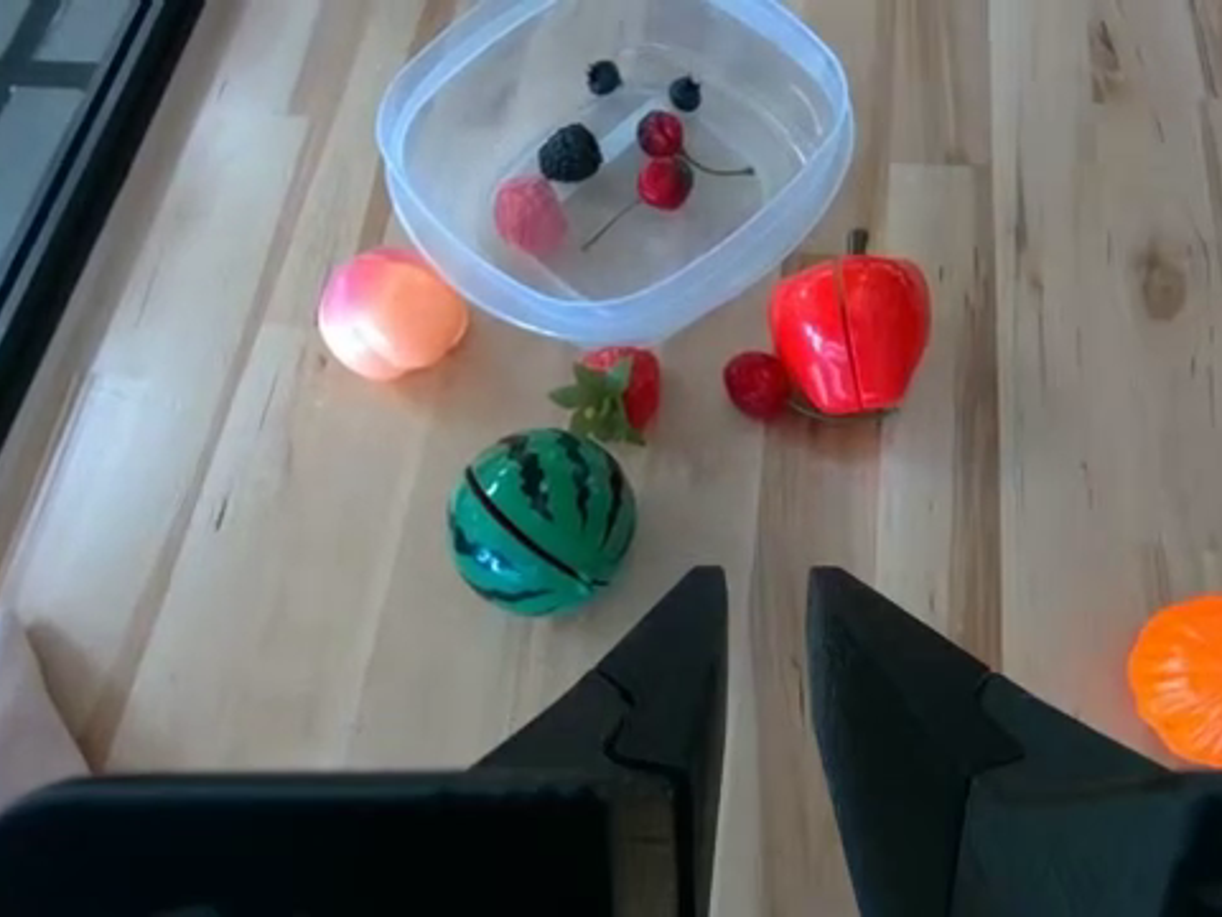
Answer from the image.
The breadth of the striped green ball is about 5.5 centimetres.
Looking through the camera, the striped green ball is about 25.1 centimetres away.
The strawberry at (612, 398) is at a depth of 30.2 centimetres.
